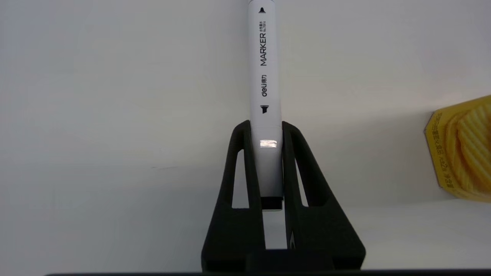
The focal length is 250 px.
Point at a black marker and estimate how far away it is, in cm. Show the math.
Location: (264, 69)
Edges: (250, 105), (280, 103)
Span in the image = sqrt((280 - 250)^2 + (105 - 103)^2) = 30 px
Real span: about 1.4 cm
Depth = focal length * real span / span in the image = 250 * 1.4 / 30 = 11.7 cm
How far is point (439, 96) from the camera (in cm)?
17.5
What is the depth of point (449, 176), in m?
0.151
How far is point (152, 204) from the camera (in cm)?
15.4
